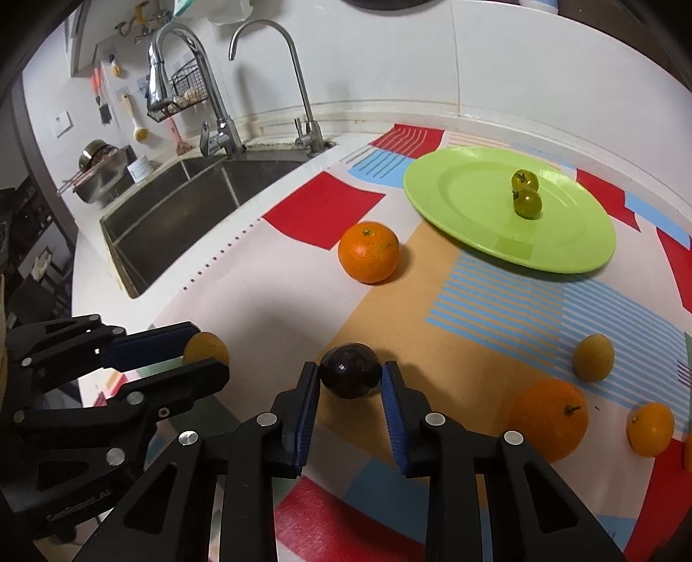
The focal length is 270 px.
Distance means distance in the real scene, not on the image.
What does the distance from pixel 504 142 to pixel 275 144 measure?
0.434 meters

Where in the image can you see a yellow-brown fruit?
(594,358)

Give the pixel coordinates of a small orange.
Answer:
(650, 429)

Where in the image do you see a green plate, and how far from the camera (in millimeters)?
[476,229], 178 millimeters

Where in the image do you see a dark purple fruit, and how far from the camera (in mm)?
(350, 375), 111 mm

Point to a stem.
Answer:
(571, 410)

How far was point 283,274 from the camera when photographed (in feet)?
0.638

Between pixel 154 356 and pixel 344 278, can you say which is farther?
pixel 344 278

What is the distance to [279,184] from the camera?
1.019ft

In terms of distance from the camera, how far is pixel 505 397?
0.370 feet

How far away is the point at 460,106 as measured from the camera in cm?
29.5

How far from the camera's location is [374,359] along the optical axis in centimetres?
11.7

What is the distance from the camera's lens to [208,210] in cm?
34.4

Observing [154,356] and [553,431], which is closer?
[553,431]

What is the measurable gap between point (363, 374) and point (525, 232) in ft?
0.578

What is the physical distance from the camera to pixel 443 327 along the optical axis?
0.146 metres

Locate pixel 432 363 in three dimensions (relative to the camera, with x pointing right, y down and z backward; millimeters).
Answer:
(44, 35, -134)

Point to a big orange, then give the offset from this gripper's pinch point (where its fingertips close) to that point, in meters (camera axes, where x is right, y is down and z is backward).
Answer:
(369, 252), offset (0.010, -0.063, -0.027)

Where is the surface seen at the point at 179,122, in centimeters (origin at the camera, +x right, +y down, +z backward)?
(-65.2, -67.2, -69.9)

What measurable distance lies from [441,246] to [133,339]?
0.205 meters

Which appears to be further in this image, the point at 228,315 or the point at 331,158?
the point at 331,158

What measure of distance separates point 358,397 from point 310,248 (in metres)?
0.131

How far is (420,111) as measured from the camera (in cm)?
33.2
